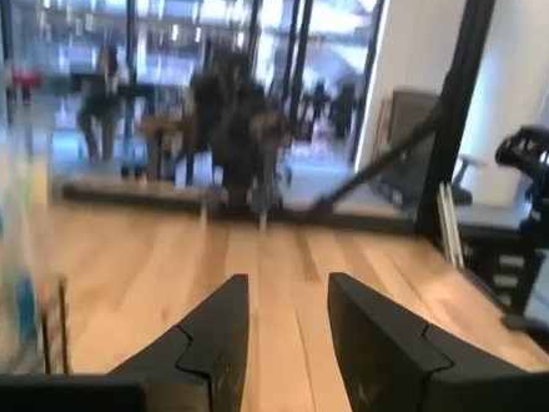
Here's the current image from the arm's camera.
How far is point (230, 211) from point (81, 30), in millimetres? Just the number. 3884
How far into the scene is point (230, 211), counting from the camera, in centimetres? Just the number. 73.9
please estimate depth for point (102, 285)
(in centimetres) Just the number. 47.2
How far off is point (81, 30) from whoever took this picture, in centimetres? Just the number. 376.6
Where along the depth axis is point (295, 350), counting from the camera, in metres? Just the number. 0.401
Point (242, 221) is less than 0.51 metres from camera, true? no
